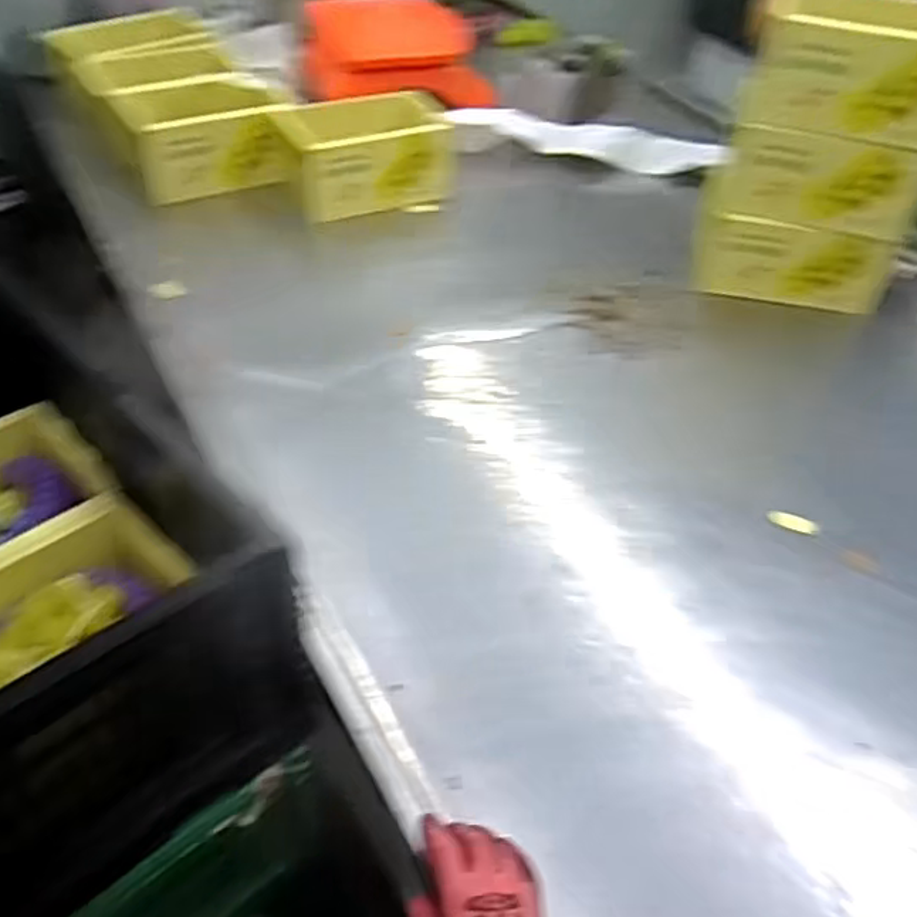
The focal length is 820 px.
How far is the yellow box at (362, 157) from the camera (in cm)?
124.0
